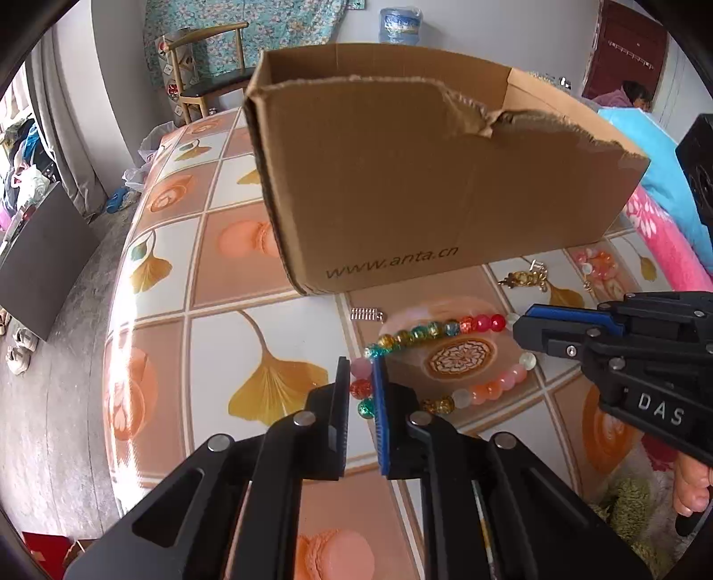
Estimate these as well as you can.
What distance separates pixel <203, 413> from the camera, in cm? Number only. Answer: 12.3
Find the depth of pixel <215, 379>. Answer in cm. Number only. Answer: 13.4
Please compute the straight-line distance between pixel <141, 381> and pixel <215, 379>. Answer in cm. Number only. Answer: 5.7
